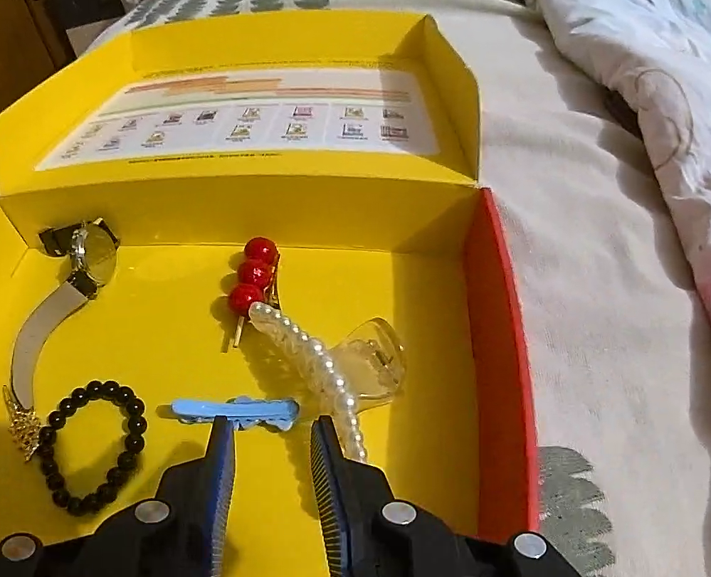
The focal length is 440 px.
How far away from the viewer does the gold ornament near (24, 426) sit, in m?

0.179 m from the camera.

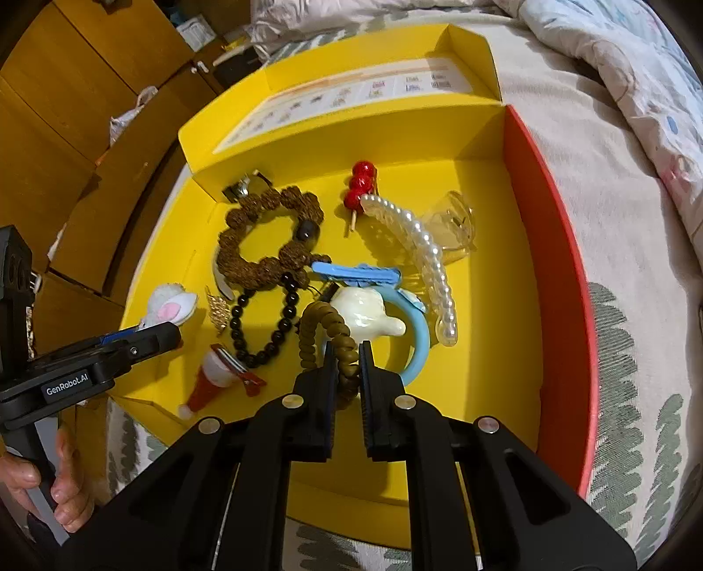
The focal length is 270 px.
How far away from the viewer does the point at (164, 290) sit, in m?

0.170 m from the camera.

